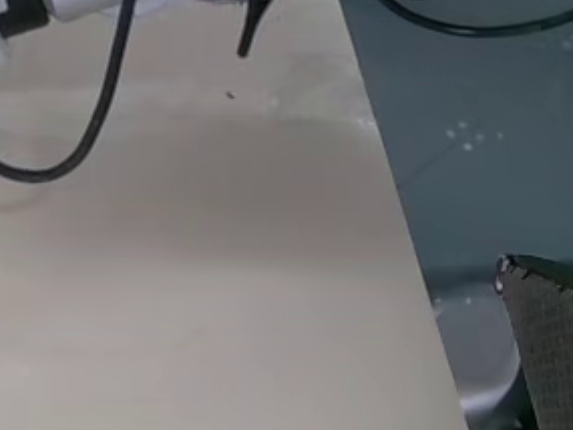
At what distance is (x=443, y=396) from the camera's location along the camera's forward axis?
0.366 meters

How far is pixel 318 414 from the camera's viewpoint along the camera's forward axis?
0.347 m

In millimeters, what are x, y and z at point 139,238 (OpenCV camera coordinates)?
(-71, 11, 377)

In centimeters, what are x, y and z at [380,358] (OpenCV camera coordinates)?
(4.1, 6.5, 37.2)

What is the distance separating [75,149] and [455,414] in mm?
208

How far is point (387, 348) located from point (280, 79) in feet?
0.579

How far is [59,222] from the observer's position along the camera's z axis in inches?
14.60

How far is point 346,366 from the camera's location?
36.5 centimetres

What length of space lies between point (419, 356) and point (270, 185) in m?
0.113

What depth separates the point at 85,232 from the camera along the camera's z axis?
37.1 cm

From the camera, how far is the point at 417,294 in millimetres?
398

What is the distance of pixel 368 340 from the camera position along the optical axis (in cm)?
37.7

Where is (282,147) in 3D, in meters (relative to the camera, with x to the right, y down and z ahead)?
(-0.003, -0.036, 0.436)

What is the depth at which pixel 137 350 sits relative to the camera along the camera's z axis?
34.2cm

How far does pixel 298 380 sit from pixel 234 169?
0.394 feet

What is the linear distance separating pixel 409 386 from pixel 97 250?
154 mm

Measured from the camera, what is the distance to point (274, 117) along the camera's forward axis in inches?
17.66
